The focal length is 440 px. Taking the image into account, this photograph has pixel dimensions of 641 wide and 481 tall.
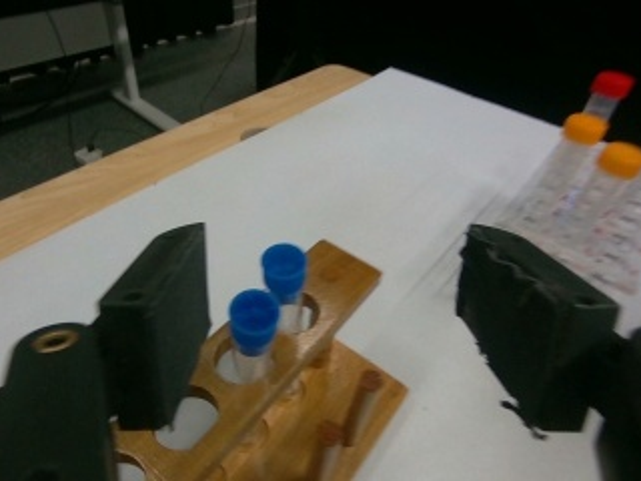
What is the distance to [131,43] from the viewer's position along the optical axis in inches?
80.56

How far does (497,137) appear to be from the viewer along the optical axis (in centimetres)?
49.9

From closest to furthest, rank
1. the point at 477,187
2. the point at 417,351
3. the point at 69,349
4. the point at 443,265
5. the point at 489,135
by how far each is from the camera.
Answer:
the point at 69,349 < the point at 417,351 < the point at 443,265 < the point at 477,187 < the point at 489,135

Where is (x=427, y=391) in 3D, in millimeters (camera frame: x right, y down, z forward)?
(62, 88, 257)

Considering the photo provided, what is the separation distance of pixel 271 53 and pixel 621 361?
1.569 meters

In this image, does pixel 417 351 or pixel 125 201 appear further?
pixel 125 201

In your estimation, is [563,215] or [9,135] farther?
[9,135]

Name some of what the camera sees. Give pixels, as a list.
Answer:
- clear rack [609, 231]

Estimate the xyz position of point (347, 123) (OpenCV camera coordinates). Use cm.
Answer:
(3.0, -13.1, 49.1)

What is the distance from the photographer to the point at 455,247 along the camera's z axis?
354 mm

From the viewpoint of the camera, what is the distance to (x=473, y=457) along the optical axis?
0.231m

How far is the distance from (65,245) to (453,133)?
40.6 centimetres

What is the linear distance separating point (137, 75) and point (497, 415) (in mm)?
2133

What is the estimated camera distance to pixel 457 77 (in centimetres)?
105.2

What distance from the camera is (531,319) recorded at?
0.247 feet

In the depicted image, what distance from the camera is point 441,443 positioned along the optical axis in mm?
235

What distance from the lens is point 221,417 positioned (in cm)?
14.6

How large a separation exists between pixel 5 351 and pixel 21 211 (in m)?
0.164
